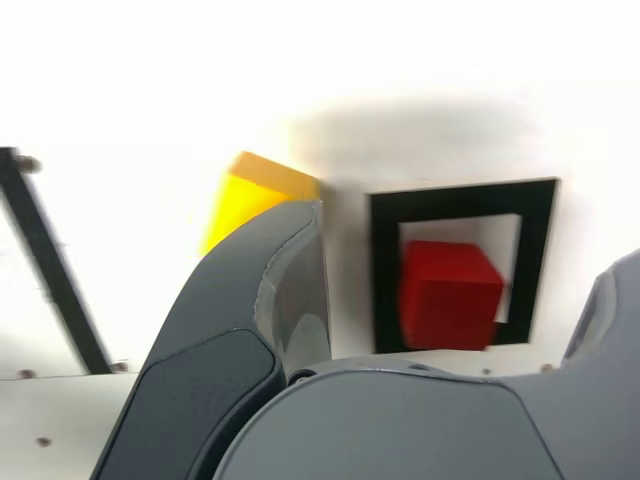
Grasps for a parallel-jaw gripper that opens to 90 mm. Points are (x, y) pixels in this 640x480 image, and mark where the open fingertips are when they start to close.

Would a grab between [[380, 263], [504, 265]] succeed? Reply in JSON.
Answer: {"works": true}

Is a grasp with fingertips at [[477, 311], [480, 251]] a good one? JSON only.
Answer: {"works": false, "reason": "finger_hits_object"}

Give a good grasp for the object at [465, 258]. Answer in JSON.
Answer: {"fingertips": [[396, 342], [454, 211]]}

